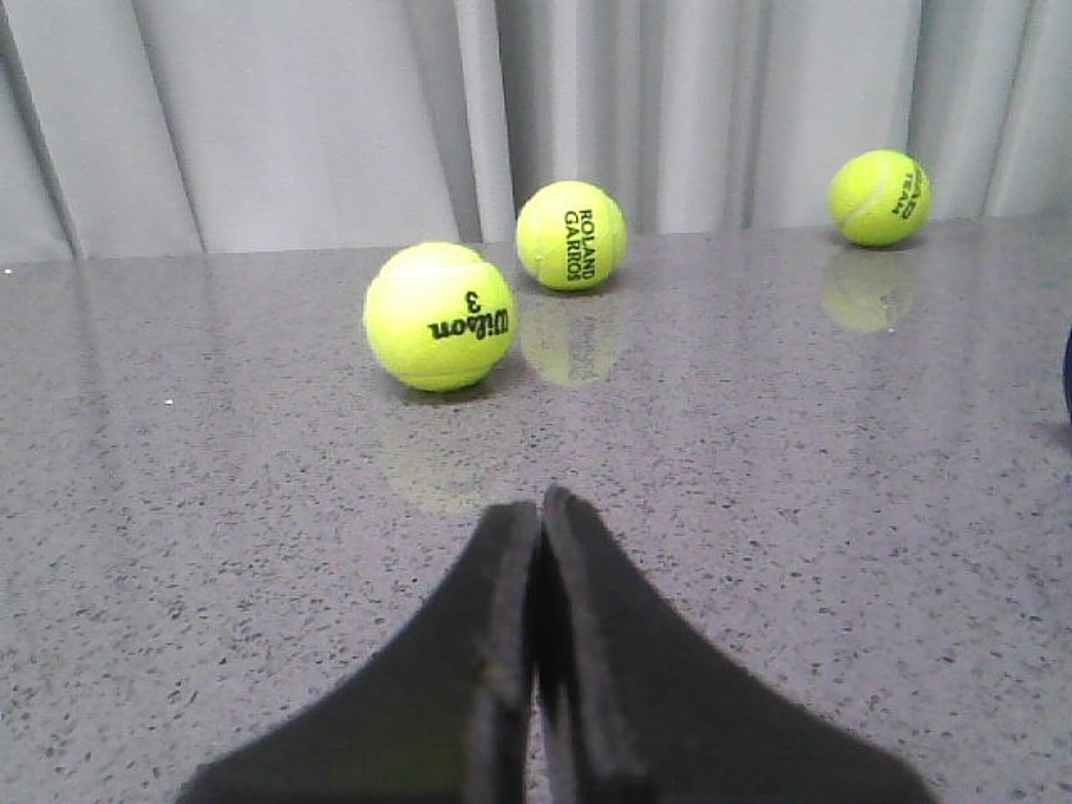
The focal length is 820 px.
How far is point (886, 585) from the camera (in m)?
0.242
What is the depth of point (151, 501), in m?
0.303
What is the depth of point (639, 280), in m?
0.534
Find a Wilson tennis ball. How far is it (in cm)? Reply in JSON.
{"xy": [438, 300], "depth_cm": 34.6}
